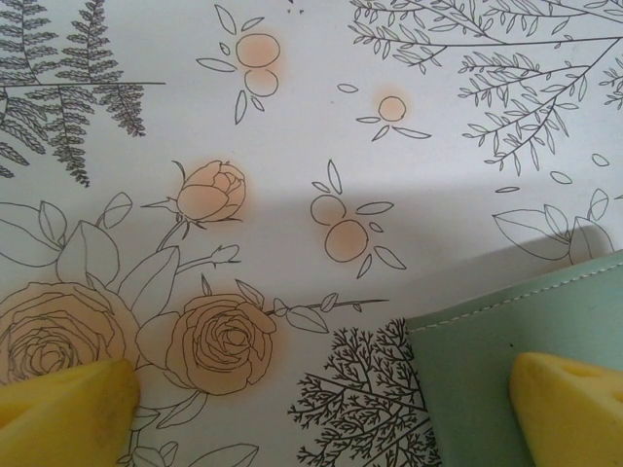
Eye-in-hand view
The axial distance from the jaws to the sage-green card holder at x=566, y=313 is 1 cm.
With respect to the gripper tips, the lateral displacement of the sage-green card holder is 6 cm right.
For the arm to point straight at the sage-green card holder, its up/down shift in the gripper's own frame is 1 cm up.
